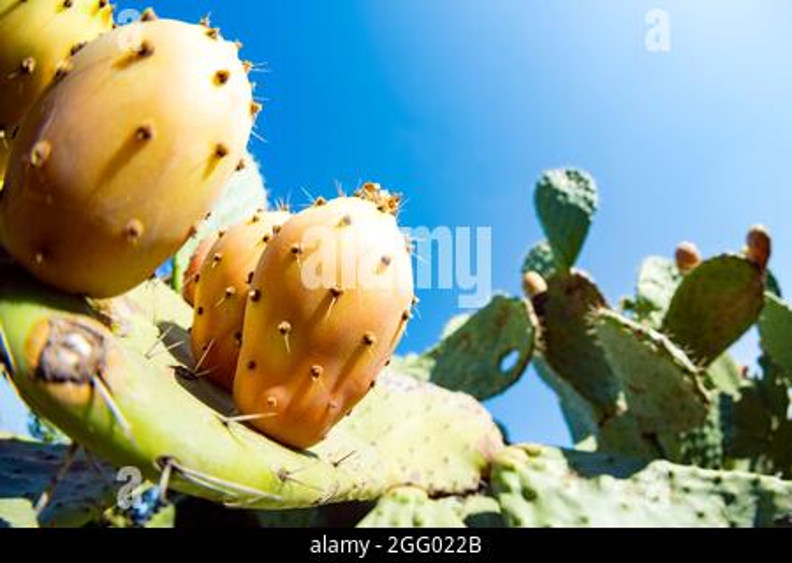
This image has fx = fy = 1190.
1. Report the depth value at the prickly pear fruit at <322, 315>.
0.349 metres
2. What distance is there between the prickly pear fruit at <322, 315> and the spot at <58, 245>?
0.084 metres
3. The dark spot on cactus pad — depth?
0.287 metres
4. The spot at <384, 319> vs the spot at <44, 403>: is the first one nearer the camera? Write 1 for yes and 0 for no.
0
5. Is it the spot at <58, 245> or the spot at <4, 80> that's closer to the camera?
The spot at <58, 245>
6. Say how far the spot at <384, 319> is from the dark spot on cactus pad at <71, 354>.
0.102 metres
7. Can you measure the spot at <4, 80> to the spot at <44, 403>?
0.114 metres
